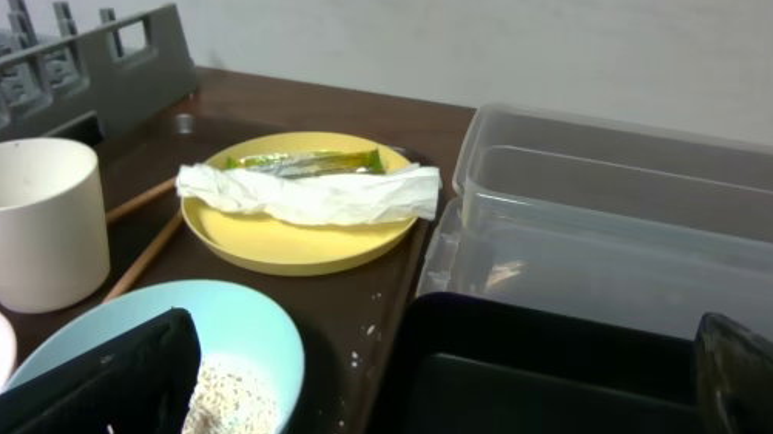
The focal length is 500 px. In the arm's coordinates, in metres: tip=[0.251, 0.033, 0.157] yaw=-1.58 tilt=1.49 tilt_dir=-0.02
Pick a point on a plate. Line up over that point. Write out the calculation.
Plate: at (297, 224)
Spot straight below the gripper: below the picture
Offset right in the picture ≈ -0.101 m
Offset up in the picture ≈ 0.247 m
Picture right, in the arm's axes = (cos(yaw), sin(yaw)) = (cos(-1.58), sin(-1.58)) = (-0.009, -1.000)
Picture up, in the arm's axes = (-sin(yaw), cos(yaw)) = (1.000, -0.009)
Move = offset right × picture right + offset up × picture up = -0.101 × (-0.009, -1.000) + 0.247 × (1.000, -0.009) = (0.248, 0.099) m
Goal = tip + move = (0.251, 0.033) + (0.248, 0.099) = (0.499, 0.132) m
Distance to move = √(0.248² + 0.099²) = 0.267 m
Lined up already (within 0.02 m)? 0.267 ≥ 0.02, so no
